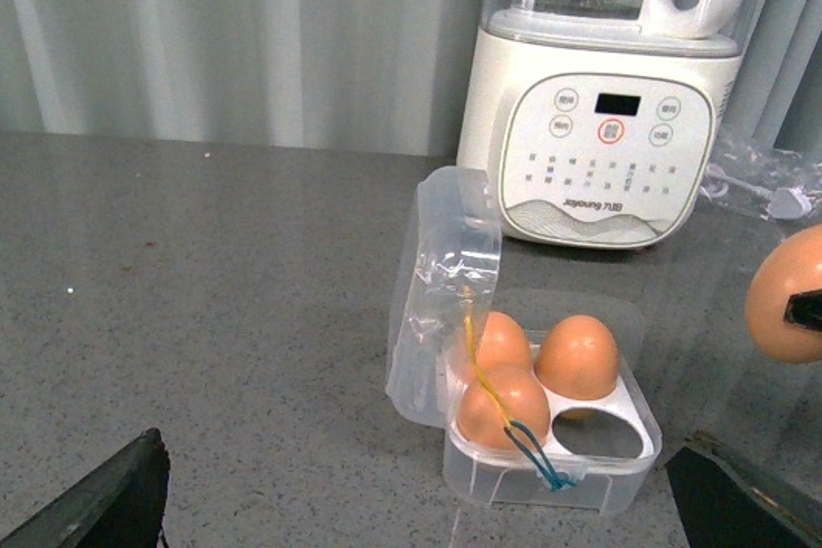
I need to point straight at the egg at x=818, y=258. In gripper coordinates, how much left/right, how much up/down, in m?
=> Move the gripper 0.183m to the right and 0.037m down.
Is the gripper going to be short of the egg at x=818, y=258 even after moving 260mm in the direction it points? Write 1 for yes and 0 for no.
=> 0
